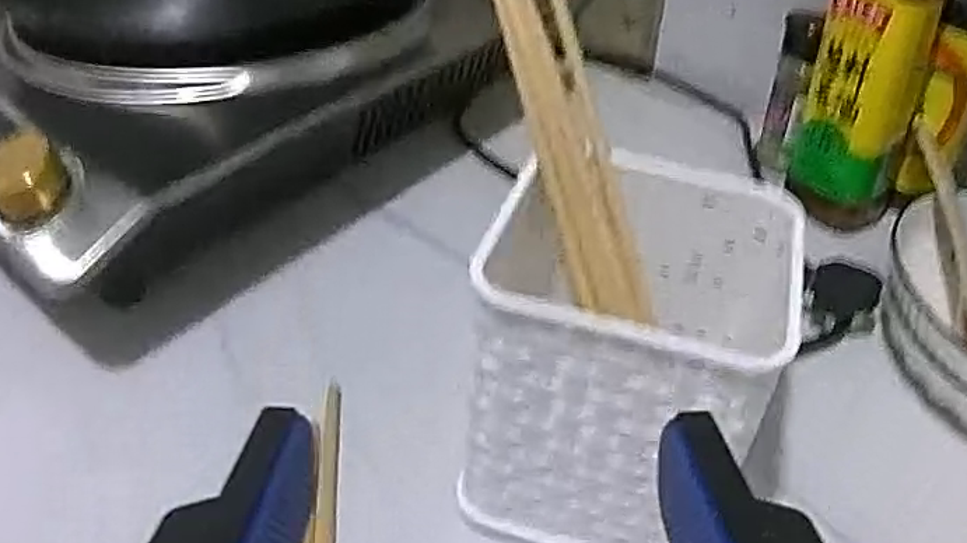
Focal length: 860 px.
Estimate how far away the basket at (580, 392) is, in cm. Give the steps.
Real span ≈ 9.1 cm
Opposite edges: (479, 325), (772, 395)
Span in pixels = √((772 - 479)² + (395 - 325)²) = 301 px
Depth = focal length · real span / span in pixels = 860 · 9.1 / 301 = 26.0 cm
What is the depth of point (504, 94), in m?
0.62
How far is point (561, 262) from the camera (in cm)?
33.8
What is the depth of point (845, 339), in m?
0.42
